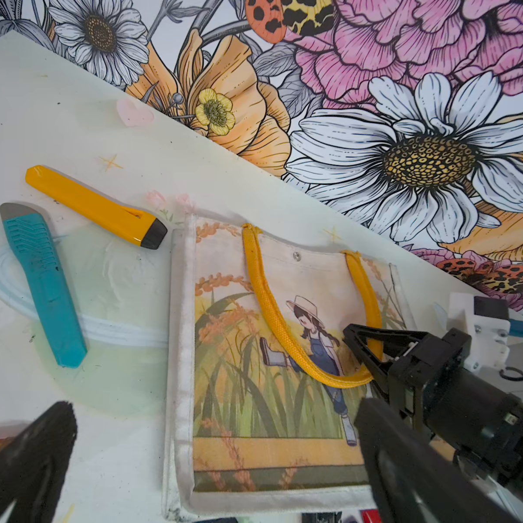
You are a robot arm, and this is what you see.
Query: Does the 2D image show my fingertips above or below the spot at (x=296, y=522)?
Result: above
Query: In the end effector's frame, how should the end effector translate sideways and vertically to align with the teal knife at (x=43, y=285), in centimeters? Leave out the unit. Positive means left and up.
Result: +15.0, -4.8
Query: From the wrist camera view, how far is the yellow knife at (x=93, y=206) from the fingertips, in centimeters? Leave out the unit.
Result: 26.1
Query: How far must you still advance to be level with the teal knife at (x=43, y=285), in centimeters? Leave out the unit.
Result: 15.0
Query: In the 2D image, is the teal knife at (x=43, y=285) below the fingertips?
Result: no
